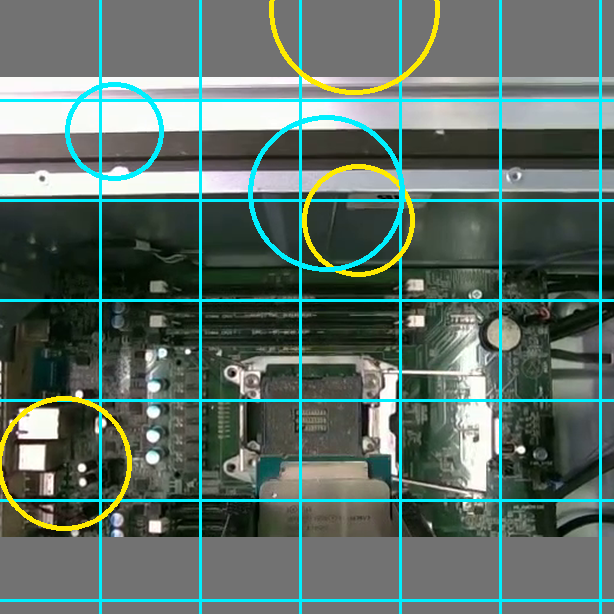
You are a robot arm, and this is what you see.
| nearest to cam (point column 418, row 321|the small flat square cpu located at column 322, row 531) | small flat square cpu located at column 322, row 531 |
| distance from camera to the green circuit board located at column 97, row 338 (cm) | 28.0 |
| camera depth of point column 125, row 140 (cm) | 13.8 |
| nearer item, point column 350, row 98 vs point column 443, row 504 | point column 443, row 504 |
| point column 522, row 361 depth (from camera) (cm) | 28.1 |
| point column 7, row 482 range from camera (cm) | 24.0 |
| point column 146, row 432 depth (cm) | 27.3 |
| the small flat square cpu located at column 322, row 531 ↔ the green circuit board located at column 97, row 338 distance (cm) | 19.4 |
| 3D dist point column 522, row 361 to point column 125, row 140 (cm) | 24.5 |
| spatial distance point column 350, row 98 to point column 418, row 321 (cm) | 15.8 |
